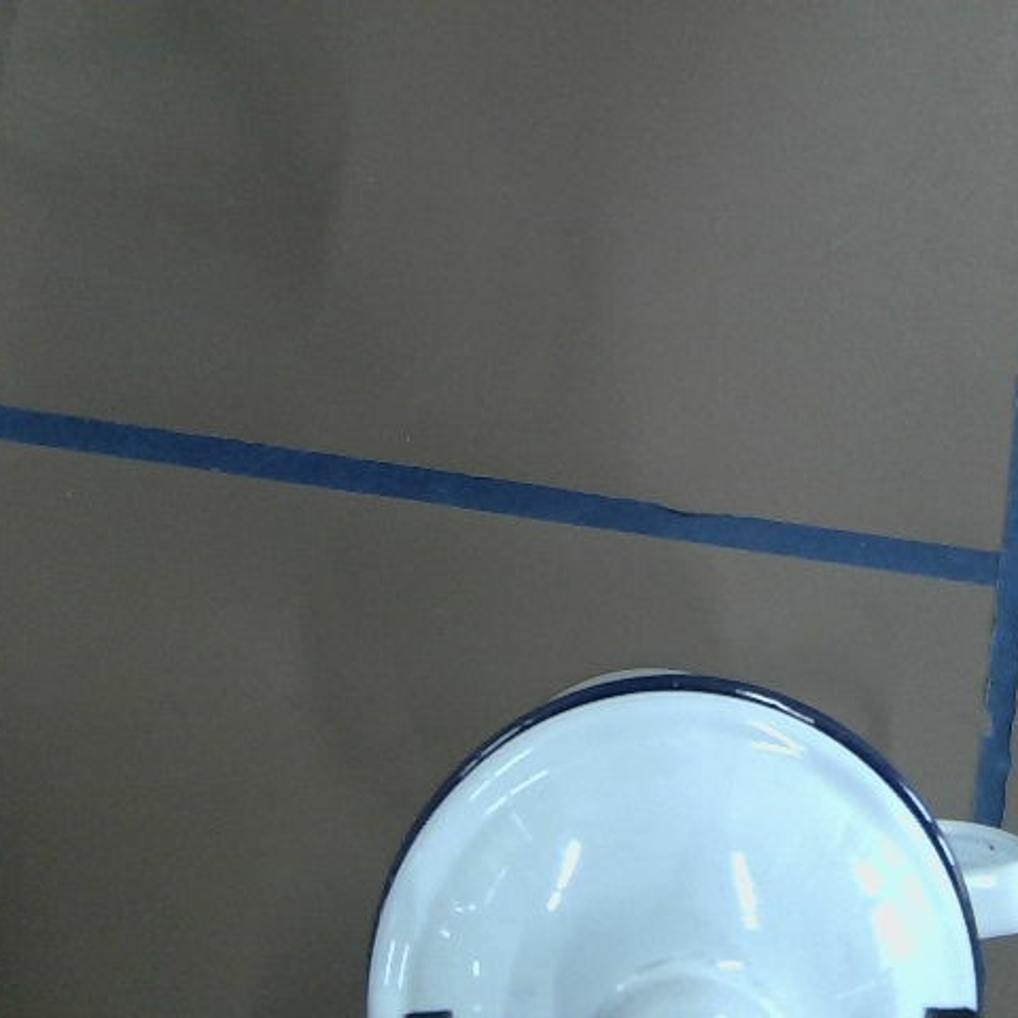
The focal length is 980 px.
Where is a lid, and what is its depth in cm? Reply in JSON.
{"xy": [671, 847], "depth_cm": 16.9}
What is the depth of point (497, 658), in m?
0.277
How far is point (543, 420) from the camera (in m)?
0.282
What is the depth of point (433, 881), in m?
0.171
